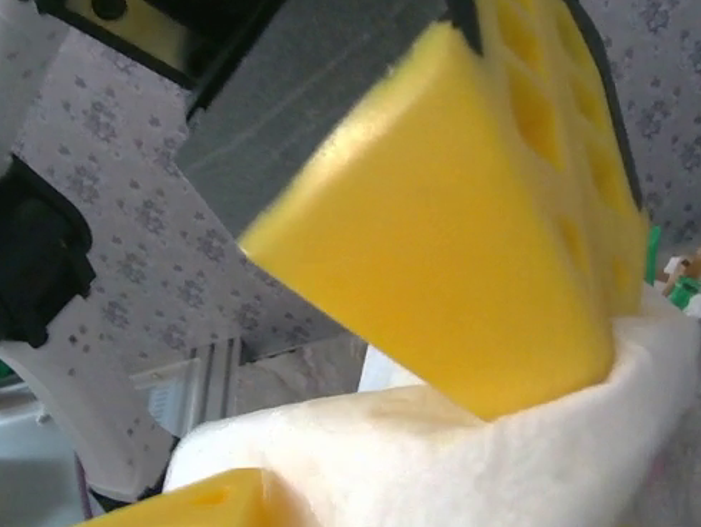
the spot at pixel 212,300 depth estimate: 0.788 m
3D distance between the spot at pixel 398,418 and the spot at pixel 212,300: 0.742 m
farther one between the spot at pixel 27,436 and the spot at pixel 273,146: The spot at pixel 27,436
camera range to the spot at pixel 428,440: 0.067 m
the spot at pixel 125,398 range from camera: 0.429 m
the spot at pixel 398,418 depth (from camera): 0.075 m
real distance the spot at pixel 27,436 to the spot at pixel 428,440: 0.874 m
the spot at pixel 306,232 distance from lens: 0.064 m
